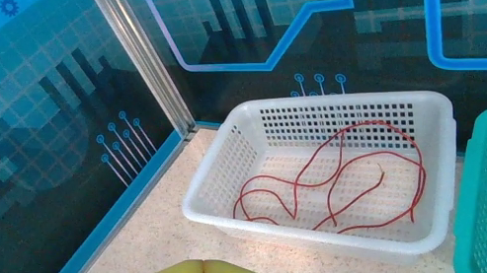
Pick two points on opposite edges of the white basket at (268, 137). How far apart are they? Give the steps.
Physical span ≈ 35.3 cm
Edges: (211, 144), (453, 184)
Span in the image = sqrt((453 - 211)^2 + (184 - 144)^2) = 245 px
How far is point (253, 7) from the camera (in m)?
0.619
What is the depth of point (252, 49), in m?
0.685
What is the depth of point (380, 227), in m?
0.536
